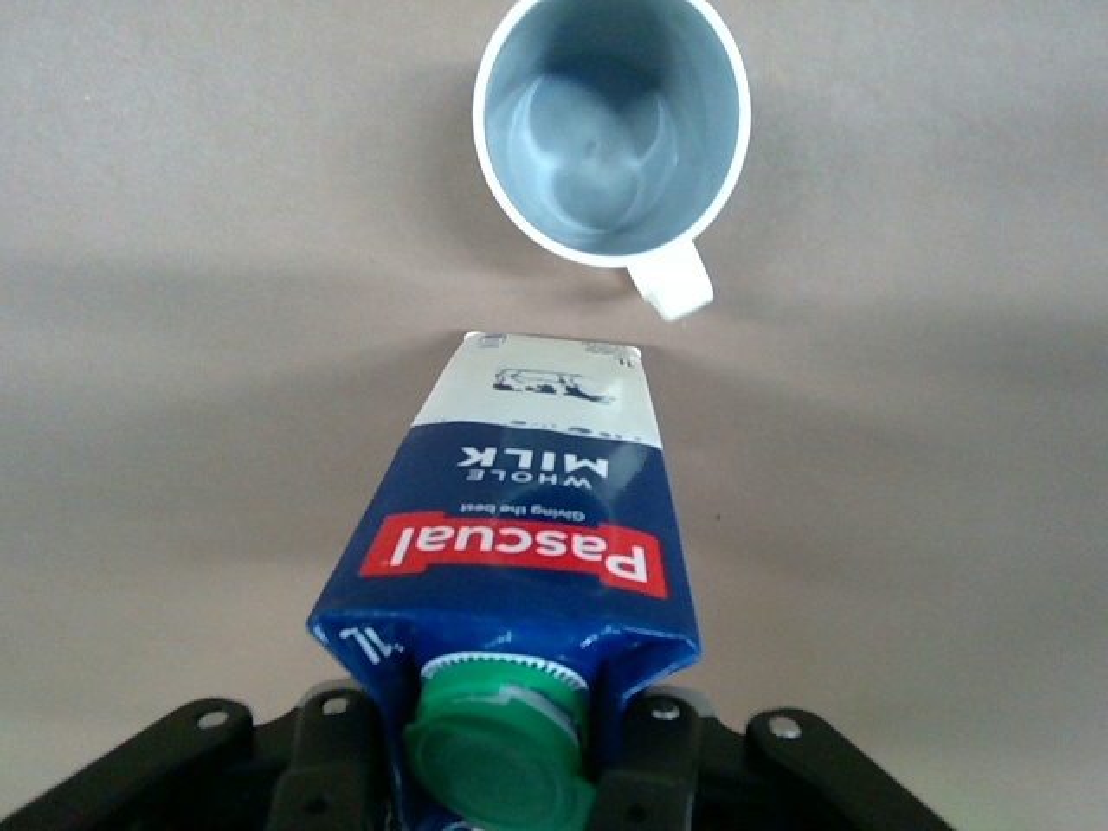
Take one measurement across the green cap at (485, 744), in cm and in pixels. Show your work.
Real span ≈ 2.8 cm
Edge pixels: (405, 744), (579, 744)
Span in the image = 579 - 405 = 174 px
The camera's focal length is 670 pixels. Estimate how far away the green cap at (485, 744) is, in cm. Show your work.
Depth = focal length * real span / span in the image = 670 * 2.8 / 174 = 10.8 cm
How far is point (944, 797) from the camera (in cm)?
39.5
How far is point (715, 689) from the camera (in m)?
0.370
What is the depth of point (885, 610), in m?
0.355
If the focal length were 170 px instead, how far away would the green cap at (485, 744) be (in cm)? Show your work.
Depth = focal length * real span / span in the image = 170 * 2.8 / 174 = 2.7 cm
